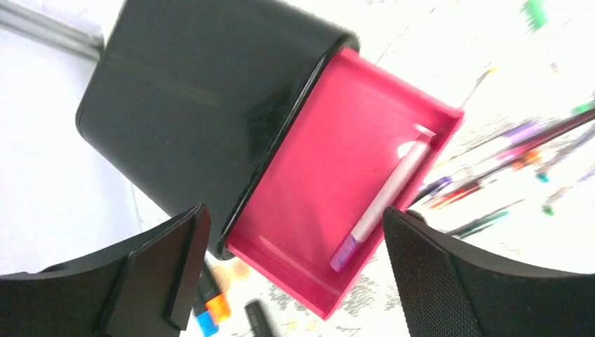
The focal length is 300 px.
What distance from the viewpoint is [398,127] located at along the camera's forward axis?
229 mm

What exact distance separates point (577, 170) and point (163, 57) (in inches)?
15.34

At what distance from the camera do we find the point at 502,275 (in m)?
0.062

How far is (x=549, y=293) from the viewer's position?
0.050 metres

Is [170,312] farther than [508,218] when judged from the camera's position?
No

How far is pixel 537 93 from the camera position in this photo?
30.1 centimetres

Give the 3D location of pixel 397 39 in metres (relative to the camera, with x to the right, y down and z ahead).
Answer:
(0.116, -0.155, 0.353)

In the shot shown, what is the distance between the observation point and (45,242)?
400 mm

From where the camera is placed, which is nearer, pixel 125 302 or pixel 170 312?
pixel 125 302

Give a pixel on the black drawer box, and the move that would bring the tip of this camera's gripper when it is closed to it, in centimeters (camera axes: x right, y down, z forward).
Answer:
(203,105), offset (-6.9, -6.8, 7.5)

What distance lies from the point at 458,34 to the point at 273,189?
10.59 inches

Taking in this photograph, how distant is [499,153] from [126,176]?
0.361 metres

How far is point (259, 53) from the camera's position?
0.687 ft

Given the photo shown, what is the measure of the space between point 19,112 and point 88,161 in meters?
0.109

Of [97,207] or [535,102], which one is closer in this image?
[535,102]

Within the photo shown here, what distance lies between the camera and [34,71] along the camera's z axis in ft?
1.510

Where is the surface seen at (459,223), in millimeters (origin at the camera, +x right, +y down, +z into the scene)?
(173, 56, 321)

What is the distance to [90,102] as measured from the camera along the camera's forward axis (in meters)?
0.268
